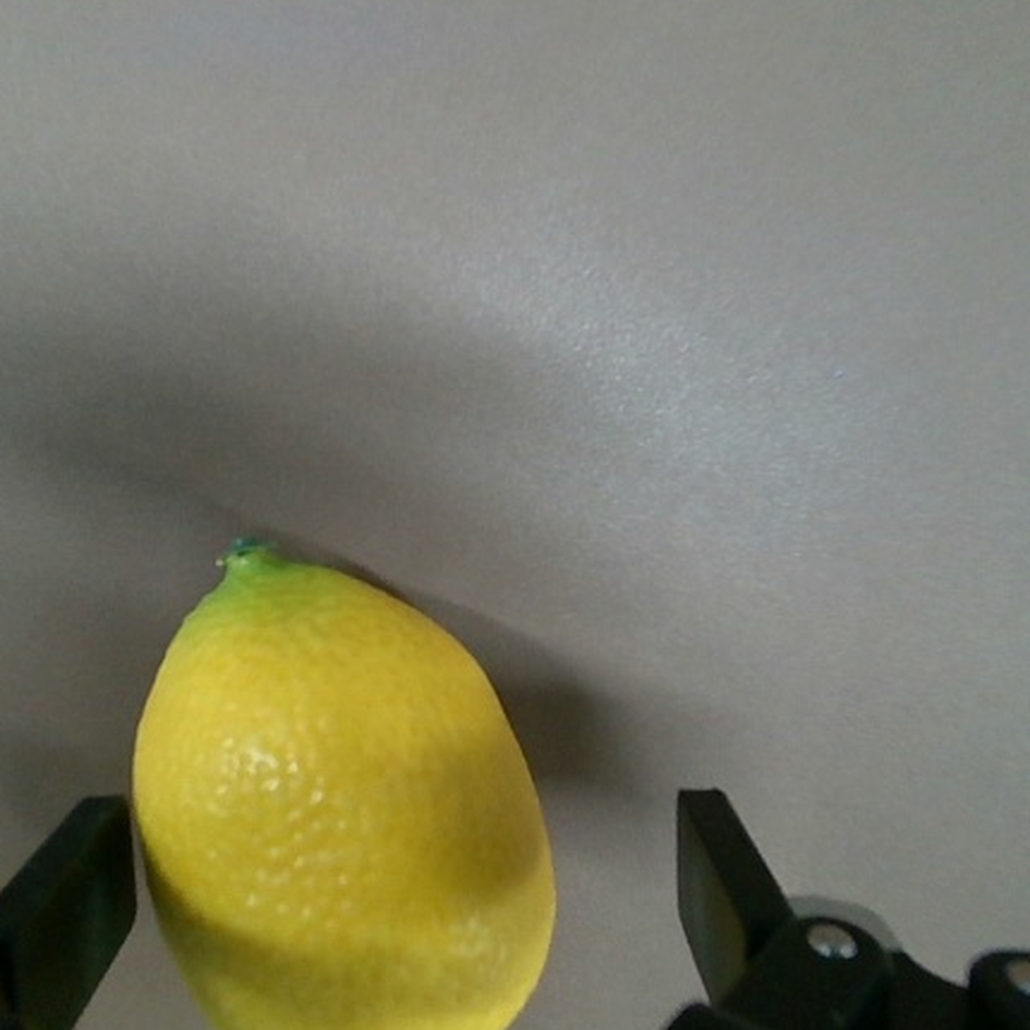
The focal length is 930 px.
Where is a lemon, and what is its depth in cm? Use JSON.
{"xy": [343, 829], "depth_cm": 12.8}
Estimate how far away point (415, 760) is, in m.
0.135
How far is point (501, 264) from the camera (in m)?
0.175
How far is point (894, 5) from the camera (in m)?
0.174
